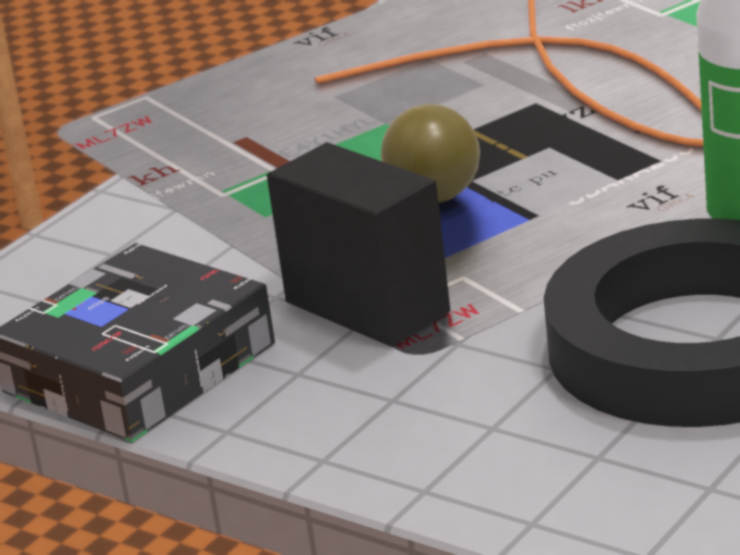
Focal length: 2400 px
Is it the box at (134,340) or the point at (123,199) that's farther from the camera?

point at (123,199)

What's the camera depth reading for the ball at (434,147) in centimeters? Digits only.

101.5

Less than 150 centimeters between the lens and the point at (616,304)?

Yes

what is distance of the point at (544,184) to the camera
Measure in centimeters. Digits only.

104.6

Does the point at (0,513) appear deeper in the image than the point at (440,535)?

Yes

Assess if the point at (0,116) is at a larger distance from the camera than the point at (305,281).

Yes

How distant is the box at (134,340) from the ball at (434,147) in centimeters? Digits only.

17.5

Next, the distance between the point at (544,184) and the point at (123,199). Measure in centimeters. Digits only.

19.1

